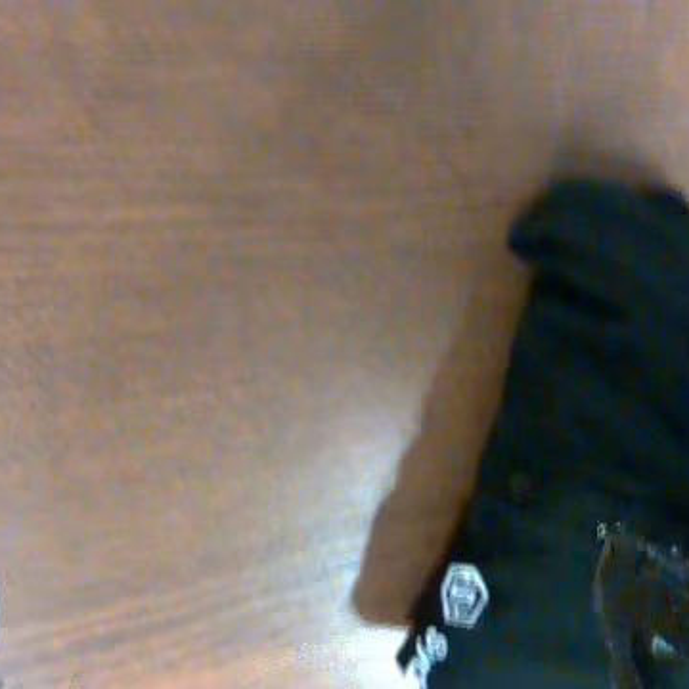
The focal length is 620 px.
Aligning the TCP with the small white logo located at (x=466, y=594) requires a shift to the right.
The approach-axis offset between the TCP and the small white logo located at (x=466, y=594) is 12.0 cm.
